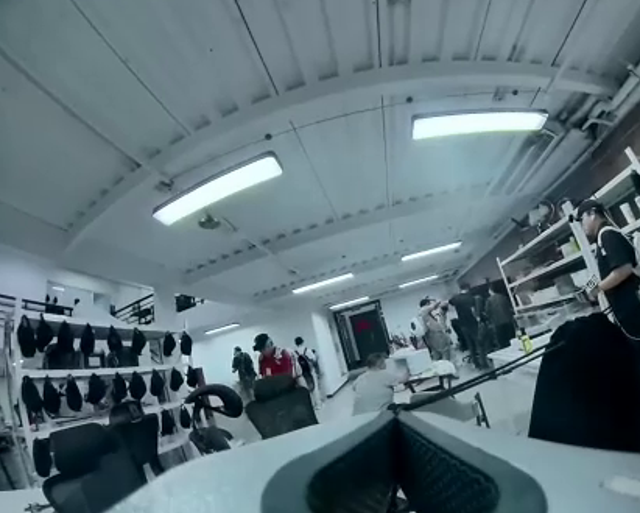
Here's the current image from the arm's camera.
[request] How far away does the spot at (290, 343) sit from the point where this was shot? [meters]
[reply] Its depth is about 4.606 m.
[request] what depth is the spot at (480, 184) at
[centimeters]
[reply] Somewhere near 286.0 cm.
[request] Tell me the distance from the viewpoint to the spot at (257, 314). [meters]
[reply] The camera is 4.871 m from the spot at (257, 314).
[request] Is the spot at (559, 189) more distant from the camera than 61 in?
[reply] Yes.
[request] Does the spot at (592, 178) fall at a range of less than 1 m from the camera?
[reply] No.
